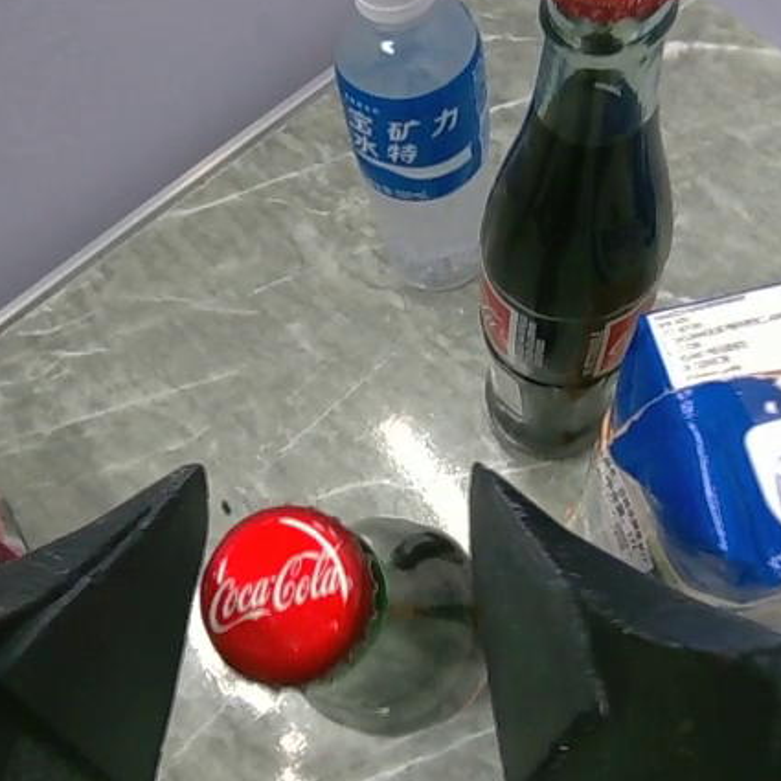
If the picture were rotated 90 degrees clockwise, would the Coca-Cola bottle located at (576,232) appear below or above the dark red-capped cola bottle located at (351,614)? below
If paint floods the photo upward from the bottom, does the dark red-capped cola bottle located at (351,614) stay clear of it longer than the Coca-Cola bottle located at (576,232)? no
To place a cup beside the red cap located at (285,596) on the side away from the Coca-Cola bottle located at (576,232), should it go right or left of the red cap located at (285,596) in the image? left
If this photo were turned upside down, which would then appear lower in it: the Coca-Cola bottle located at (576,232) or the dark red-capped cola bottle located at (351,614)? the Coca-Cola bottle
